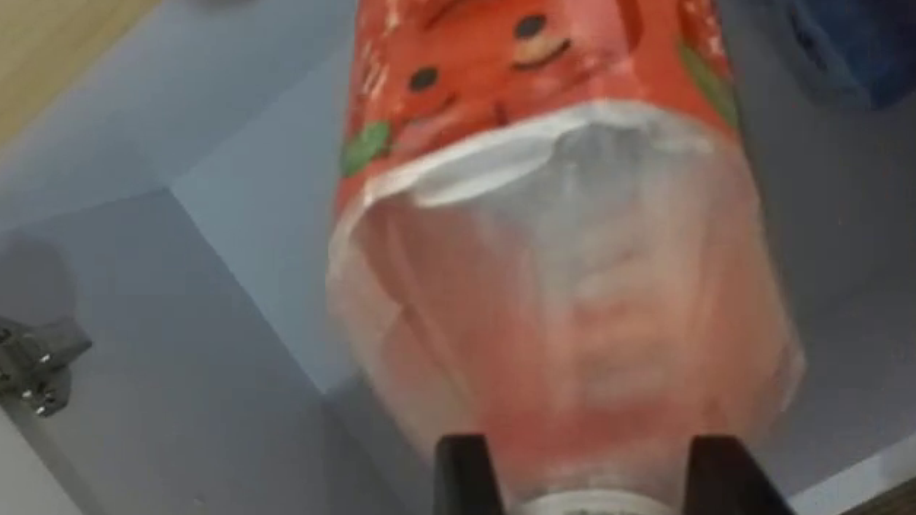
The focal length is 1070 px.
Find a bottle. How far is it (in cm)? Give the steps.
Pixel: (553, 280)
Edge pixels: (348, 337), (761, 234)
Size in the image = sqrt((761 - 348)^2 + (337 - 234)^2) = 426 px
Real size: about 7.0 cm
Depth = focal length * real size / size in the image = 1070 * 7.0 / 426 = 17.6 cm
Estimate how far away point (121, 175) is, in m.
0.58
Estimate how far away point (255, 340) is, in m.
0.68
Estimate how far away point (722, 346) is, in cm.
17.2
